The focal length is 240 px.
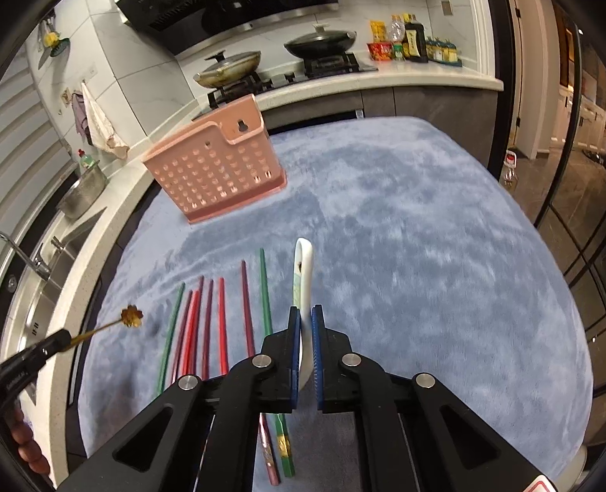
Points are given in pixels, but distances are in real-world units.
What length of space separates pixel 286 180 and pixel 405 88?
0.664 metres

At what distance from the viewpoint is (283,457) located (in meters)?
0.132

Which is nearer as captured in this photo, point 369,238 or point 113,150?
point 369,238

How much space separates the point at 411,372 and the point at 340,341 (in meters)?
0.117

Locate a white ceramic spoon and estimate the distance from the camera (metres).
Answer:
[304,274], 0.129 metres

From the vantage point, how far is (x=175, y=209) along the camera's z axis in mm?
438

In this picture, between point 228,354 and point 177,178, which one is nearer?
point 228,354

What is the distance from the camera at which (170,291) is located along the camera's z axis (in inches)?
11.19

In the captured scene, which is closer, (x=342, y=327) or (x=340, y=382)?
(x=340, y=382)

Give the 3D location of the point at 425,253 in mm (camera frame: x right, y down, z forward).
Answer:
(123, 7, 216)

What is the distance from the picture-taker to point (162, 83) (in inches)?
31.65

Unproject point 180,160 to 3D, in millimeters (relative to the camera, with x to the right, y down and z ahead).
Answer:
(-175, -123, 292)

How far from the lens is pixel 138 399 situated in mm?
190

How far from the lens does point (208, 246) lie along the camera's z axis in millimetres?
325

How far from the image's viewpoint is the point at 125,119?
0.649 meters

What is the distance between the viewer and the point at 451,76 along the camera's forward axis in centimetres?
57.6

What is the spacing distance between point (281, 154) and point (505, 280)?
423 millimetres

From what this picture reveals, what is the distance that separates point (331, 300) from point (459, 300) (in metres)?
0.121
